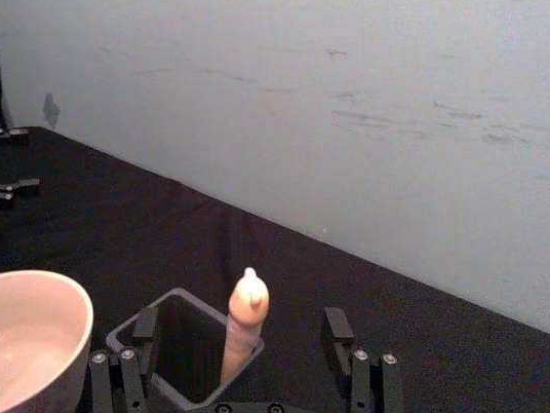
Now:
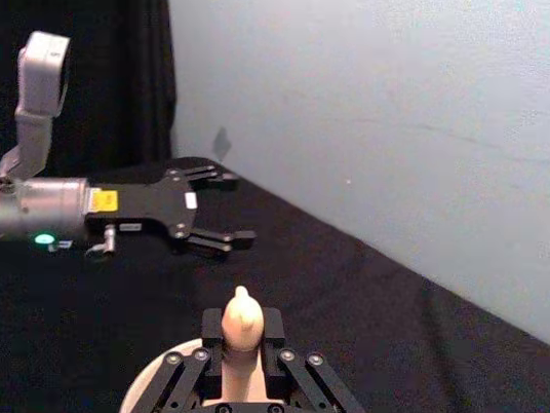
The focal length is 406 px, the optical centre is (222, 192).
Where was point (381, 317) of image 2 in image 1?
[182, 240]
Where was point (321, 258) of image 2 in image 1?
[139, 201]
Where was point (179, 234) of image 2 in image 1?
out of view
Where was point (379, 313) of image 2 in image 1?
[181, 237]
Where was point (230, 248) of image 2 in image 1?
[13, 196]
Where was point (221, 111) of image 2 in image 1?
[43, 76]
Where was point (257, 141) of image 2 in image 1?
[80, 103]
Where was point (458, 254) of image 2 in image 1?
[246, 178]
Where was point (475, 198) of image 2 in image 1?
[249, 128]
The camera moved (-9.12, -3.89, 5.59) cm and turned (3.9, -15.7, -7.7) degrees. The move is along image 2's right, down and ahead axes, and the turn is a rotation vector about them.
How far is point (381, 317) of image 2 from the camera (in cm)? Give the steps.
Same point in image 1: (182, 240)
Lens distortion: small
Without the rotation = (182, 240) rotated by (-3.9, 15.7, 7.7) degrees = (286, 271)
Disparity in x = 286 - 381 = -95 px
Pixels from centre = 286 - 222 = 64 px
Depth = (focal length × move right - pixels from centre × move ahead) / disparity = (406 × (-9.12) - 64 × 5.59) / (-95) = (-3702.72 - 357.76) / (-95) = -4060.48 / (-95) = 42.7 cm
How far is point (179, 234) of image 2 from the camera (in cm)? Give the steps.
Same point in image 1: out of view, so can't triangulate
Depth by eye ≈ 34.3 cm
